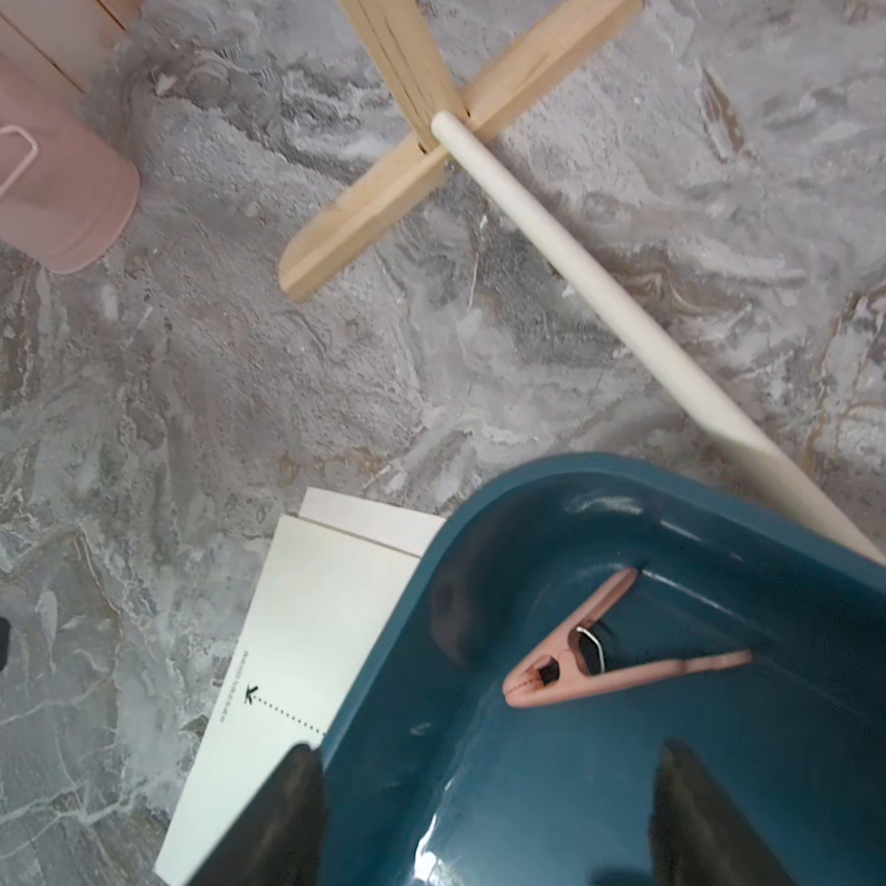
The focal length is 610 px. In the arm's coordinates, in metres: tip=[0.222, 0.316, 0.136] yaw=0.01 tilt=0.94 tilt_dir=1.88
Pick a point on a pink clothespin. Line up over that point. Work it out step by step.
Pink clothespin: at (596, 658)
Spot straight below the gripper: (634, 750)
Gap right in the image ≈ -0.011 m
Gap up in the image ≈ 0.026 m
Image right, in the arm's axes = (cos(yaw), sin(yaw)) = (cos(0.01), sin(0.01)) = (1.000, 0.010)
Image up, in the arm's axes = (-sin(yaw), cos(yaw)) = (-0.010, 1.000)
Move = gap right · image right + gap up · image up = -0.011 · (1.000, 0.010) + 0.026 · (-0.010, 1.000) = (-0.011, 0.026) m
Goal = tip + move = (0.222, 0.316) + (-0.011, 0.026) = (0.211, 0.342) m
Length of the move = √((-0.011)² + 0.026²) = 0.028 m
Lined up already (within 0.02 m)? 0.028 ≥ 0.02, so no
